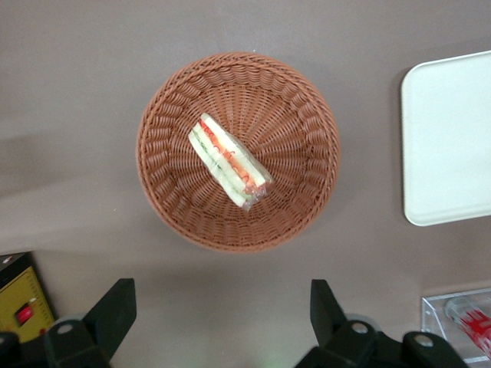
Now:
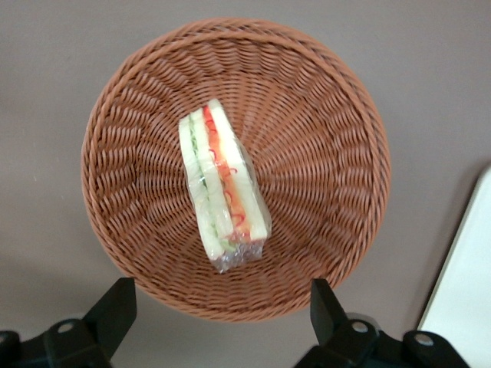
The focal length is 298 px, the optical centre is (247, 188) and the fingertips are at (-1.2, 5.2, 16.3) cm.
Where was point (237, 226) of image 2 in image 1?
[246, 182]
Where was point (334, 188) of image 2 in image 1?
[304, 135]
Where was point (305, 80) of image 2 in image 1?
[253, 76]
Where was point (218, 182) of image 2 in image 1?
[226, 163]
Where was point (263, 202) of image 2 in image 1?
[259, 163]
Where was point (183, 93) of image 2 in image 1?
[182, 117]
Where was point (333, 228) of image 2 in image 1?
[314, 162]
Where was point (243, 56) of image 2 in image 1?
[209, 79]
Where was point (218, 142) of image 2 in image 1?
[216, 139]
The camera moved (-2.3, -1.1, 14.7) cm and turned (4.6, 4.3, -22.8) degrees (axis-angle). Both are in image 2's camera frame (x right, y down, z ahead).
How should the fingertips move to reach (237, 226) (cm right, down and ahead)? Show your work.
Same point in image 1: (246, 182)
Lens distortion: small
With the camera's turn undone = (246, 182) rotated by (-4.6, -4.3, 22.8) degrees = (222, 201)
Disparity in y = 201 - 226 = -25 px
Pixels from centre = 201 - 188 = 13 px
Depth = (focal length * move down - pixels from centre * move ahead) / disparity = (298 * (-1.1) - 13 * 14.7) / (-25) = (-327.8 - 191.1) / (-25) = -518.9 / (-25) = 20.8 cm
Right of the camera = (x - centre x) * depth / focal length = (237 - 247) * 20.8 / 298 = -0.7 cm
Down from the camera = (y - centre y) * depth / focal length = (226 - 188) * 20.8 / 298 = 2.7 cm
From the fingertips = (right, down, depth) - fingertips = (-0.7, 2.7, 20.8) - (-1.2, 5.2, 16.3) = (0.5, -2.5, 4.5) cm
Between the fingers? no
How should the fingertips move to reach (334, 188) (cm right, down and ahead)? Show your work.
Same point in image 1: (304, 135)
Lens distortion: small
With the camera's turn undone = (304, 135) rotated by (-4.6, -4.3, 22.8) degrees = (292, 181)
Disparity in x = 292 - 334 = -42 px
Pixels from centre = 292 - 247 = 45 px
Depth = (focal length * move right - pixels from centre * move ahead) / disparity = (298 * (-2.3) - 45 * 14.7) / (-42) = (-685.4 - 661.5) / (-42) = -1346.9 / (-42) = 32.1 cm
Right of the camera = (x - centre x) * depth / focal length = (334 - 247) * 32.1 / 298 = 9.4 cm
Down from the camera = (y - centre y) * depth / focal length = (188 - 188) * 32.1 / 298 = 0.0 cm
From the fingertips = (right, down, depth) - fingertips = (9.4, 0.0, 32.1) - (-1.2, 5.2, 16.3) = (10.6, -5.2, 15.8) cm
Between the fingers? no
